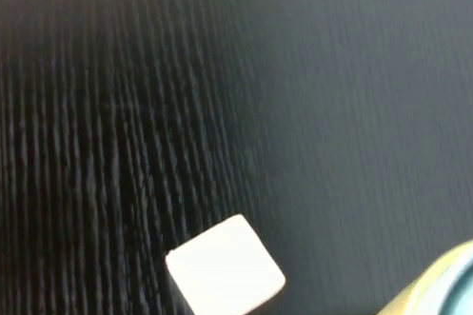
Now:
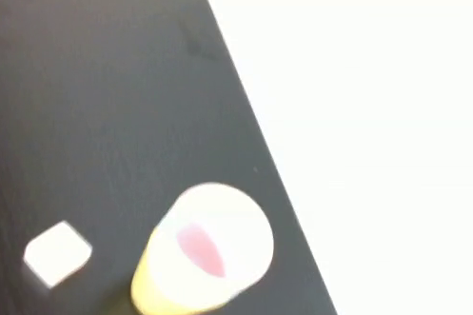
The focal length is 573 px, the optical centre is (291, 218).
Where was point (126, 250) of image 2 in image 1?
[348, 278]
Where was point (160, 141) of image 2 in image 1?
[429, 77]
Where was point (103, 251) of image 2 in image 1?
[308, 276]
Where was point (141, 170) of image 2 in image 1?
[390, 130]
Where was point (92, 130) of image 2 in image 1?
[315, 55]
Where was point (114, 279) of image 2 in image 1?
out of view
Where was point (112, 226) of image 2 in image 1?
[330, 230]
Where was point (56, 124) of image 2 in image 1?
[257, 42]
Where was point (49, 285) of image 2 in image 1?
out of view
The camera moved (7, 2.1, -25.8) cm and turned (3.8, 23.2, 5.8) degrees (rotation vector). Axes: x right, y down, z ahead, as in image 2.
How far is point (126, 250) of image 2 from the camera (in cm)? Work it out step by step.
Same point in image 1: (348, 278)
Lens distortion: small
Without the rotation = (348, 278) rotated by (-3.8, -23.2, -5.8) degrees = (118, 326)
Shift in y = 326 − 250 = 76 px
Pixels from centre = 326 − 218 = 108 px
Depth = (focal length × move down − pixels from centre × move ahead) / shift = (573 × 2.1 − 108 × (-25.8)) / 76 = (1203.3 − (-2786.4)) / 76 = 3989.7 / 76 = 52.5 cm
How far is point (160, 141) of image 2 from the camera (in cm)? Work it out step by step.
Same point in image 1: (429, 77)
Lens distortion: small
Without the rotation = (429, 77) rotated by (-3.8, -23.2, -5.8) degrees = (181, 117)
Shift in y = 117 − 141 = -24 px
Pixels from centre = 117 − 218 = -101 px
Depth = (focal length × move down − pixels from centre × move ahead) / shift = (573 × 2.1 − (-101) × (-25.8)) / (-24) = (1203.3 − 2605.8) / (-24) = -1402.5 / (-24) = 58.4 cm
